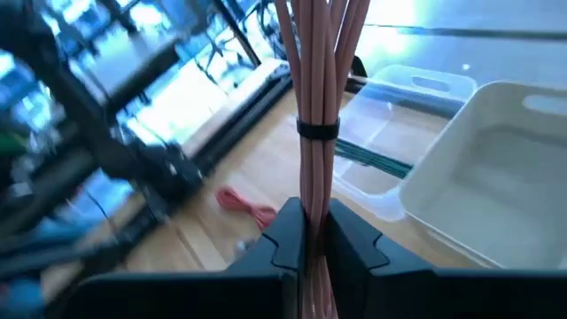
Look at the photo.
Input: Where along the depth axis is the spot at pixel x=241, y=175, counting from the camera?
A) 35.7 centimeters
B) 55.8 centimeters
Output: B
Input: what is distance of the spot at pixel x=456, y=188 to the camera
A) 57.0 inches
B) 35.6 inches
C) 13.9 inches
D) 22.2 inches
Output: C
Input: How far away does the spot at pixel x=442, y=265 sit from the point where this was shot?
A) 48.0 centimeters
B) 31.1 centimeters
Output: B
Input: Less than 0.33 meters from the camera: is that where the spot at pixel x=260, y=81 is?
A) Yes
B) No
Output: B
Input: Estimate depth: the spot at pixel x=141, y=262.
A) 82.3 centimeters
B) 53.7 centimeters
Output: B
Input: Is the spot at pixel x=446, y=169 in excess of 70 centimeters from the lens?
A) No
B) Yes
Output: A
